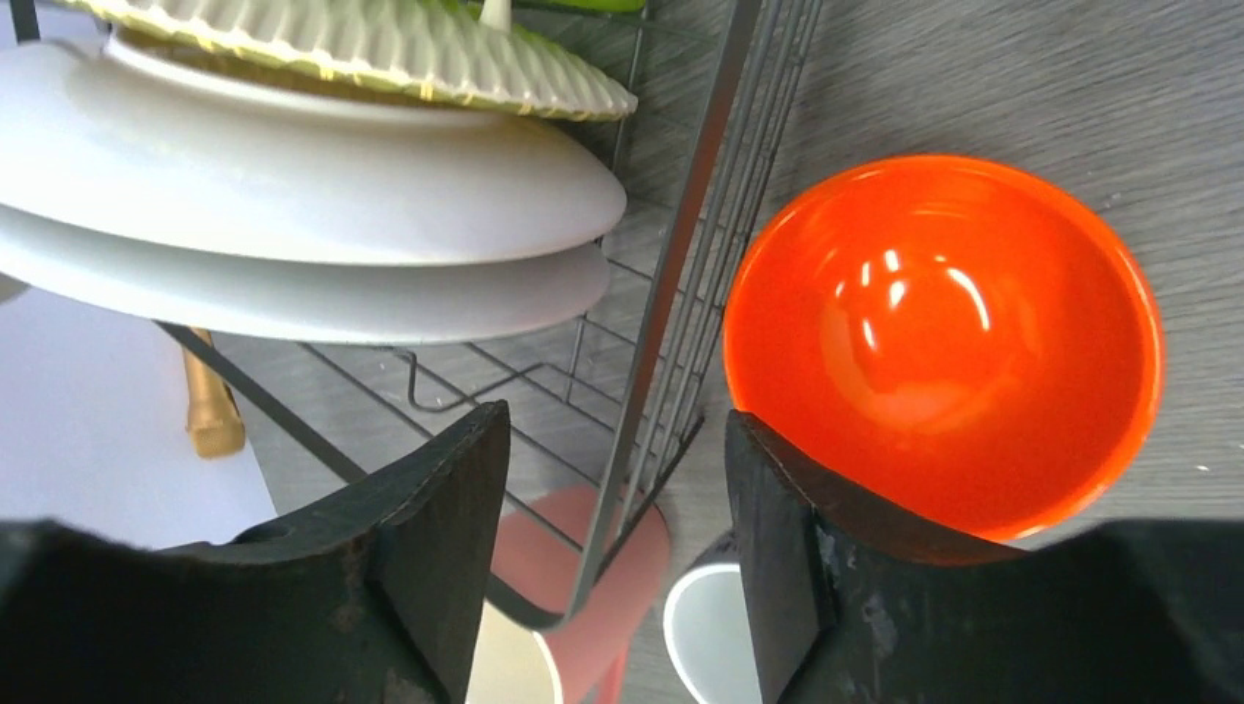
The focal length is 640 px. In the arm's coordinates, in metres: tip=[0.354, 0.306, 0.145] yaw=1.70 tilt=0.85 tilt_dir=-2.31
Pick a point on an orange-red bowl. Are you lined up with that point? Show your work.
Orange-red bowl: pixel (944, 323)
Spot straight below the gripper: (746, 359)
Gap right in the picture ≈ 0.050 m
Gap up in the picture ≈ 0.013 m
Picture right, in the arm's axes = (cos(yaw), sin(yaw)) = (cos(1.70), sin(1.70)) = (-0.129, 0.992)
Picture up, in the arm's axes = (-sin(yaw), cos(yaw)) = (-0.992, -0.129)
Move = gap right · picture right + gap up · picture up = 0.050 · (-0.129, 0.992) + 0.013 · (-0.992, -0.129) = (-0.019, 0.048) m
Goal = tip + move = (0.354, 0.306) + (-0.019, 0.048) = (0.335, 0.354) m
Distance to move = √((-0.019)² + 0.048²) = 0.052 m
Lined up (within 0.02 m)? 0.052 ≥ 0.02, so no
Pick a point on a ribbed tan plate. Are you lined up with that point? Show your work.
Ribbed tan plate: pixel (412, 47)
Spot straight below the gripper: (746, 359)
Gap right in the picture ≈ -0.050 m
Gap up in the picture ≈ 0.085 m
Picture right, in the arm's axes = (cos(yaw), sin(yaw)) = (cos(1.70), sin(1.70)) = (-0.129, 0.992)
Picture up, in the arm's axes = (-sin(yaw), cos(yaw)) = (-0.992, -0.129)
Move = gap right · picture right + gap up · picture up = -0.050 · (-0.129, 0.992) + 0.085 · (-0.992, -0.129) = (-0.078, -0.061) m
Goal = tip + move = (0.354, 0.306) + (-0.078, -0.061) = (0.276, 0.245) m
Distance to move = √((-0.078)² + (-0.061)²) = 0.099 m
Lined up (within 0.02 m)? 0.099 ≥ 0.02, so no
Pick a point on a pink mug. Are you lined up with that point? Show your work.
Pink mug: pixel (524, 675)
Spot straight below the gripper: (746, 359)
Gap right in the picture ≈ -0.089 m
Gap up in the picture ≈ -0.157 m
Picture right, in the arm's axes = (cos(yaw), sin(yaw)) = (cos(1.70), sin(1.70)) = (-0.129, 0.992)
Picture up, in the arm's axes = (-sin(yaw), cos(yaw)) = (-0.992, -0.129)
Move = gap right · picture right + gap up · picture up = -0.089 · (-0.129, 0.992) + (-0.157) · (-0.992, -0.129) = (0.167, -0.068) m
Goal = tip + move = (0.354, 0.306) + (0.167, -0.068) = (0.521, 0.238) m
Distance to move = √(0.167² + (-0.068)²) = 0.180 m
Lined up (within 0.02 m)? 0.180 ≥ 0.02, so no
